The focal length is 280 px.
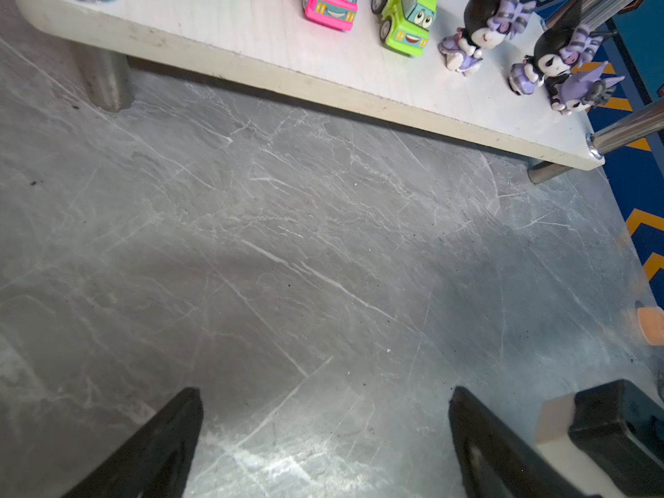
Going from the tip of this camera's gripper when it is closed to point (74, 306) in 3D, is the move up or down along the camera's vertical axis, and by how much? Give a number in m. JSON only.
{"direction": "up", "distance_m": 0.024}

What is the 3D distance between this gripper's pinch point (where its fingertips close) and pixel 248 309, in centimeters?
8.6

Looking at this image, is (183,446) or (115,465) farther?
(183,446)

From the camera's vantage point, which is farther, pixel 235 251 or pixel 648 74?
pixel 648 74

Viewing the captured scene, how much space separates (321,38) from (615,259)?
0.543 meters

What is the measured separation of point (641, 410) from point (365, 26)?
247 mm

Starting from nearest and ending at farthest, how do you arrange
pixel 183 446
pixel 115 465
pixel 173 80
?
pixel 115 465 → pixel 183 446 → pixel 173 80

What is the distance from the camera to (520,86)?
0.253 metres

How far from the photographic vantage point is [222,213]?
0.564ft

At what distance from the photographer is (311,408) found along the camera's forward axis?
16.9 cm

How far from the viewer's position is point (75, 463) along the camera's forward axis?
11.7cm

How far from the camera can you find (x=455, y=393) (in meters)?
0.099

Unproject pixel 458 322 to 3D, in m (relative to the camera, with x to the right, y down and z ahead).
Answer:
(0.109, 0.060, 0.245)

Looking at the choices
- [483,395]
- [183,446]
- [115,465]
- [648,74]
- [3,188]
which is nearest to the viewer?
[115,465]

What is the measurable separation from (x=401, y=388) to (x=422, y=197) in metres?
0.157

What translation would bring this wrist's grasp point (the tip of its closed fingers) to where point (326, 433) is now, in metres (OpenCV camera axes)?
(-0.002, 0.054, 0.073)

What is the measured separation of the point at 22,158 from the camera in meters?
0.132

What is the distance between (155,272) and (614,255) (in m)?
0.610

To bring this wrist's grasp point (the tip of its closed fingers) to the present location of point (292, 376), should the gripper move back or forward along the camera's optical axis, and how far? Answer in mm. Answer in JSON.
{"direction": "forward", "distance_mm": 72}

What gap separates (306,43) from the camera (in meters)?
0.151

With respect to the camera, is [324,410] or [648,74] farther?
[648,74]

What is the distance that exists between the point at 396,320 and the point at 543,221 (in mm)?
284

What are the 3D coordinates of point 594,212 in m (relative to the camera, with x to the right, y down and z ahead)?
(0.419, -0.055, 0.453)

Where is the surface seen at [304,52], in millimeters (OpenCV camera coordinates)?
(-15, -99, 148)

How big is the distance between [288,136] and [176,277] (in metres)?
0.122

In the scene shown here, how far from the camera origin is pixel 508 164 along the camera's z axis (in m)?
0.361

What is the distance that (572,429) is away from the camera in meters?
0.133
